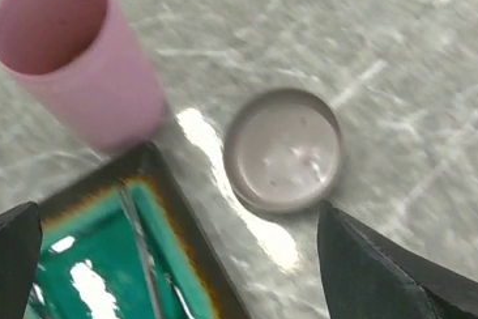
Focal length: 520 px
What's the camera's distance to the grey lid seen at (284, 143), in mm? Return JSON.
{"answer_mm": 486}
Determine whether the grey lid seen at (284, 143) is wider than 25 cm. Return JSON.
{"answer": false}
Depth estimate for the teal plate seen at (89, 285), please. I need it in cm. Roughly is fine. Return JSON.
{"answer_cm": 46}
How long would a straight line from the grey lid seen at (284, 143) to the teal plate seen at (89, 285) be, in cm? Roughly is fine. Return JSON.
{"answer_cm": 22}
